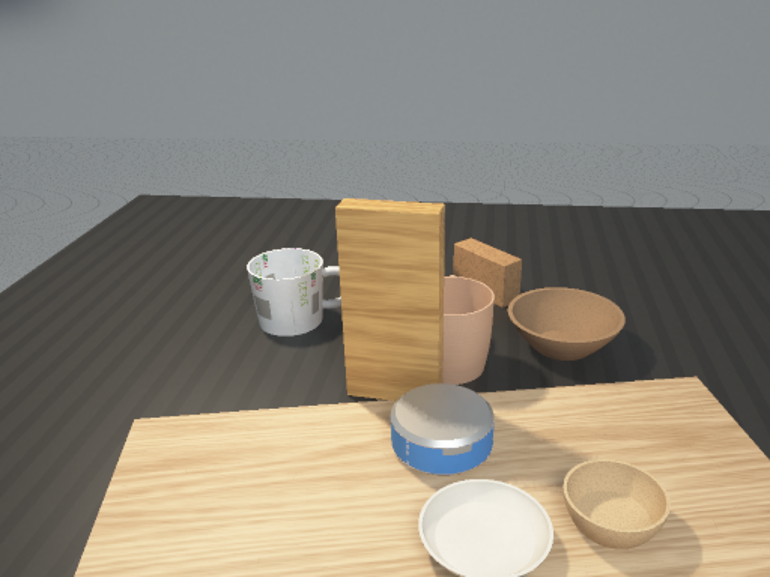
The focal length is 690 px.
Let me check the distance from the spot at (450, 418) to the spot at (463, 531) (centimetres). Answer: 9.5 centimetres.
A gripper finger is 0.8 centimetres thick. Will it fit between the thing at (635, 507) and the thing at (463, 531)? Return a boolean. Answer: True
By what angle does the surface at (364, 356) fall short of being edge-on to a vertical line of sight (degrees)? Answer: 0°.
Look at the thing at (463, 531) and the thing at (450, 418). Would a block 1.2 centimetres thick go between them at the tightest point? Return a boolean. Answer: True
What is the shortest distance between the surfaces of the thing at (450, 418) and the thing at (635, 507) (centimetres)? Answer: 6.8 centimetres.
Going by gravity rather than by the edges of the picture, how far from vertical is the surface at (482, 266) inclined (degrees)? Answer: 1°.
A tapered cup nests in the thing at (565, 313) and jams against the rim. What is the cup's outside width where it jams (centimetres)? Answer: 10.6 centimetres.
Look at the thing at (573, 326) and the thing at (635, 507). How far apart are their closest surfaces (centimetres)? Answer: 15.0 centimetres.
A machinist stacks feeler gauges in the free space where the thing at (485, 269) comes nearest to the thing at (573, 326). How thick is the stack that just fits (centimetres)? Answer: 3.9 centimetres.
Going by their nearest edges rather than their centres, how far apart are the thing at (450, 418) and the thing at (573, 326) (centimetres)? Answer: 10.5 centimetres.
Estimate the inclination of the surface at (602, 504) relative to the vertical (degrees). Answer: 90°.
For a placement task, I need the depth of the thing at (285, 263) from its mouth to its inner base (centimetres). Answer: 6.8 centimetres.
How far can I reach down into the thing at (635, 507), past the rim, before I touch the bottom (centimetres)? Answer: 2.3 centimetres.
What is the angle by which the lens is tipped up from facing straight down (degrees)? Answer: 63°.
